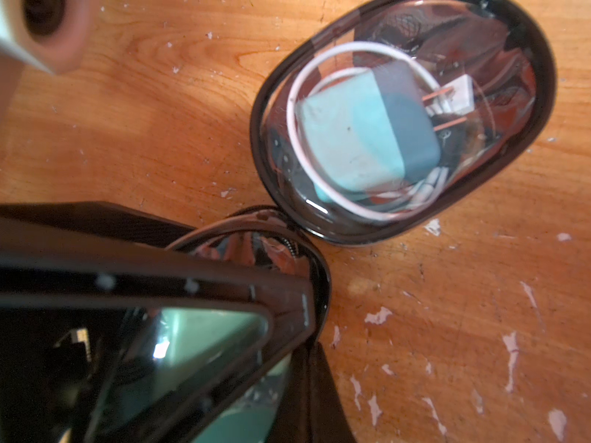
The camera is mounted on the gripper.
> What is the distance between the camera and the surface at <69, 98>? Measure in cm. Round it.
17cm
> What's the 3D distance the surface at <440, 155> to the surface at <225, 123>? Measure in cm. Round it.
11cm
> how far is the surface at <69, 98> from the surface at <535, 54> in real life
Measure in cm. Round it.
24cm
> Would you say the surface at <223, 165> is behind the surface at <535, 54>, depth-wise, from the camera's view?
yes
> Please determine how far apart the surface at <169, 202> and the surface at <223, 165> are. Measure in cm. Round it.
4cm
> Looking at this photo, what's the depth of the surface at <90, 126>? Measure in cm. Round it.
16cm
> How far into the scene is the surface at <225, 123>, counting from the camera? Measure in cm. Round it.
14cm
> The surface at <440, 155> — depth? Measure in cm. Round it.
8cm
